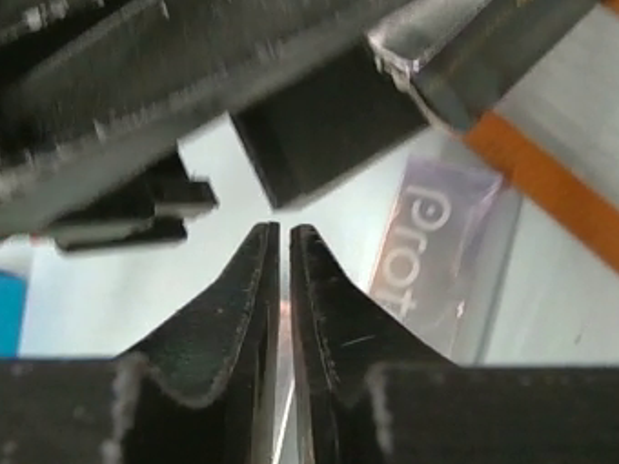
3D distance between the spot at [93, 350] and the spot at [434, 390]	41.5 cm
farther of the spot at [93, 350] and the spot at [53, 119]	the spot at [93, 350]
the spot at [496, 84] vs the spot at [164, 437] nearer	the spot at [164, 437]
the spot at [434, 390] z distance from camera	3.4 cm
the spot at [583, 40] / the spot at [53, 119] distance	27.9 cm
